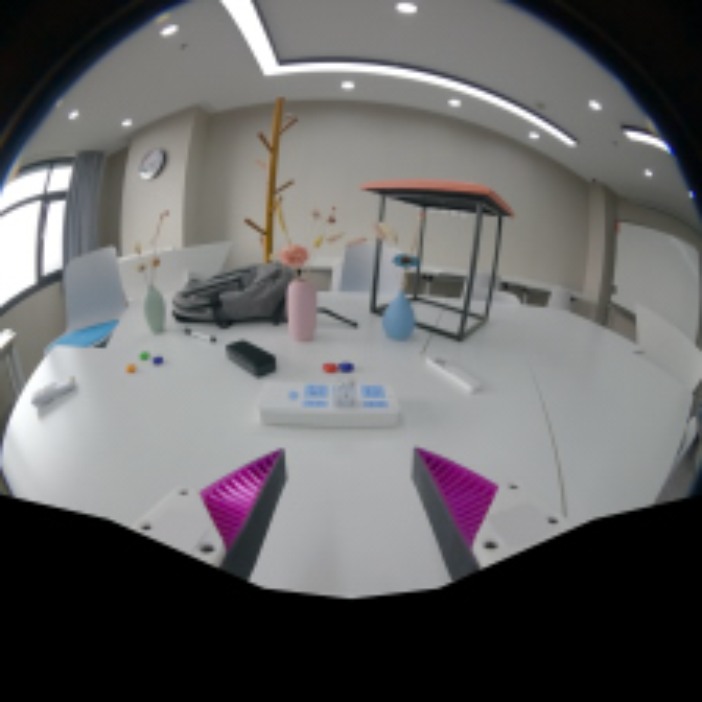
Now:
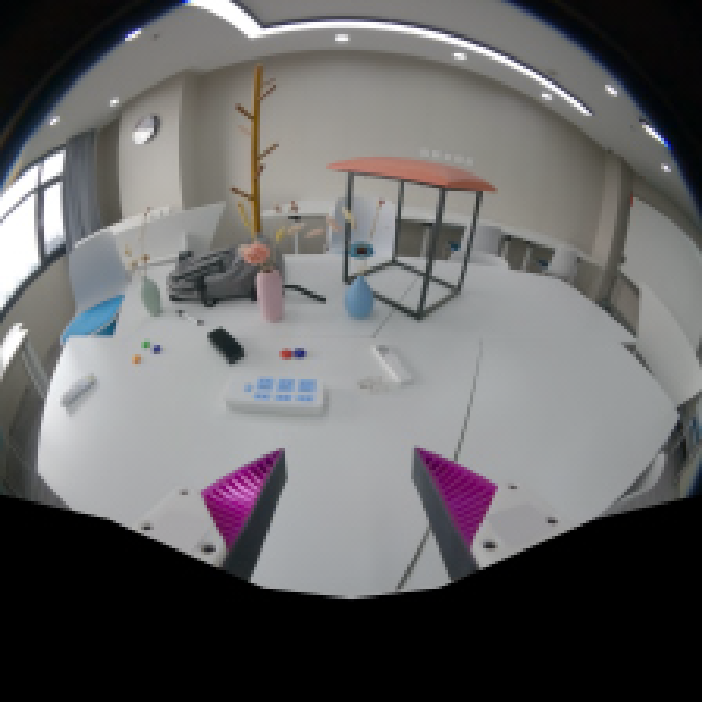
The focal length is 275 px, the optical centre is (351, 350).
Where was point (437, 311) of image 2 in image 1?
[473, 335]
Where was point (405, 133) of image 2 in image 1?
hidden
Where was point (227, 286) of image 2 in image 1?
[246, 305]
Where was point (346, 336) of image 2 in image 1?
[392, 354]
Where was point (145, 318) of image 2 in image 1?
[146, 334]
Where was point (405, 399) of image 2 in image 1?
[482, 405]
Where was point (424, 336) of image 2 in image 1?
[472, 354]
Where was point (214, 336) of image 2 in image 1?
[236, 348]
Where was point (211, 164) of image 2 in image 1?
[214, 212]
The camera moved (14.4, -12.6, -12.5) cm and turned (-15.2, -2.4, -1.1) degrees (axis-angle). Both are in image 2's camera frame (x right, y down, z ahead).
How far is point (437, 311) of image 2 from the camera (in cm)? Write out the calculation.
Same point in image 1: (473, 335)
Lens distortion: too large to triangulate
Depth by eye ≈ 91.1 cm
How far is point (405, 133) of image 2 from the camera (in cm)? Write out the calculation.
Same point in image 1: hidden, so can't triangulate
Depth by eye ≈ 207.9 cm
